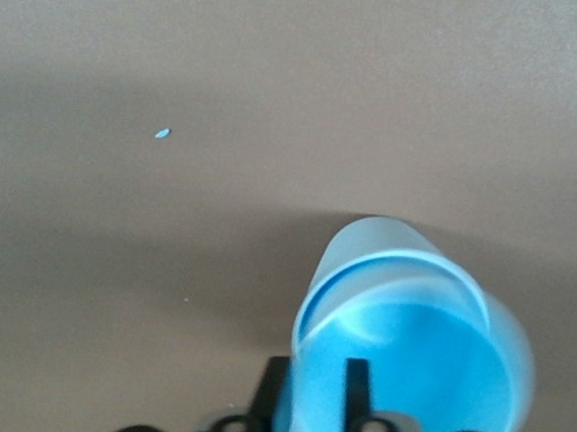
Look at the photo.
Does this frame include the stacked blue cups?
yes

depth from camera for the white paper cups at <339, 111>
No white paper cups in view, so I can't say.

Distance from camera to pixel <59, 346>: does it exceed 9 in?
yes

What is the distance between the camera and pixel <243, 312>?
11.3 in

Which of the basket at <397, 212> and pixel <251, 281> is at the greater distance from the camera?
I don't see any basket in this image.

